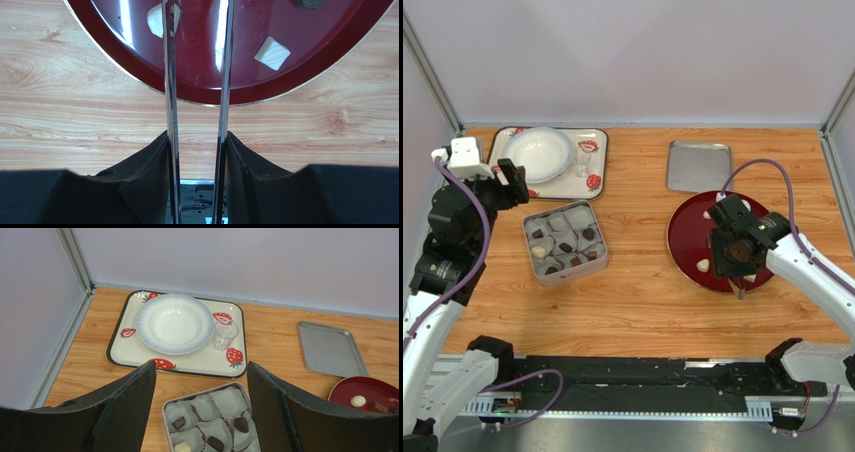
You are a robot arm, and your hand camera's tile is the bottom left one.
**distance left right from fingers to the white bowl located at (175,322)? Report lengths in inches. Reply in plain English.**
Close to 3.1 in to the left.

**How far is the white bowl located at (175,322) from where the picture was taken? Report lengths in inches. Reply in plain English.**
Roughly 22.5 in.

